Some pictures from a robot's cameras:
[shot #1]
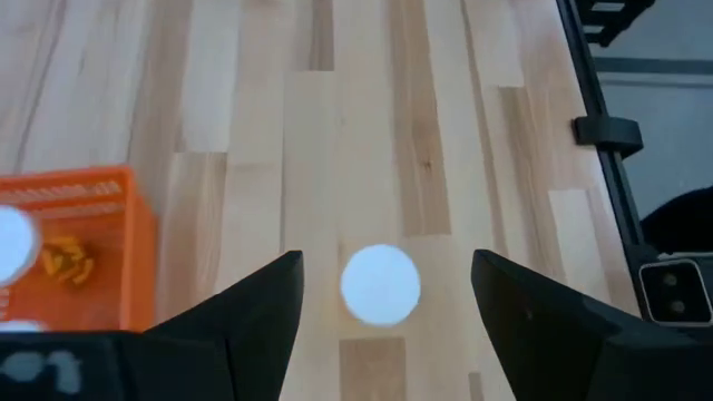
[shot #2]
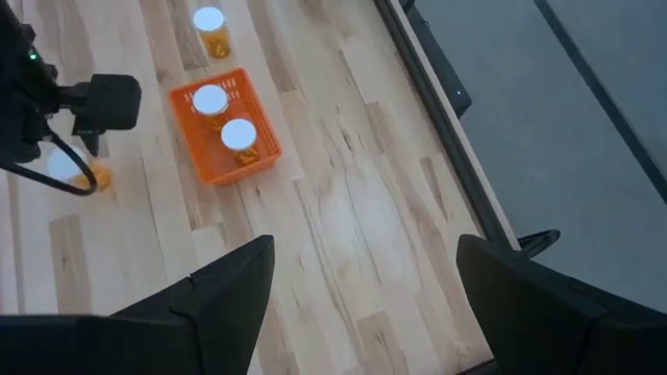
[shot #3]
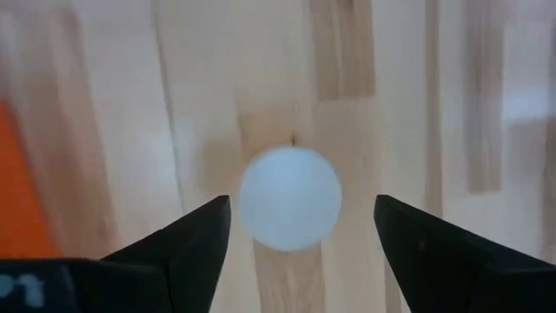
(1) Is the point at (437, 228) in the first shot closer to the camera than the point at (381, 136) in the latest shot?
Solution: No
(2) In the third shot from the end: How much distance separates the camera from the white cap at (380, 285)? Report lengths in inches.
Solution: 8.0 inches
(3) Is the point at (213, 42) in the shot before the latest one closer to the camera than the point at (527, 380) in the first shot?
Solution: No
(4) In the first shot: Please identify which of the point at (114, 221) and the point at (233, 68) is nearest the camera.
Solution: The point at (114, 221)
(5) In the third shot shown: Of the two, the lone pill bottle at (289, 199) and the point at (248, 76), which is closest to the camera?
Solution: The lone pill bottle at (289, 199)
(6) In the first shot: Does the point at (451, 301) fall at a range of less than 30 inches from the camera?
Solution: Yes
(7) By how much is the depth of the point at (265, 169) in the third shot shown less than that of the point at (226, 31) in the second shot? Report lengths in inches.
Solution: 16.2 inches
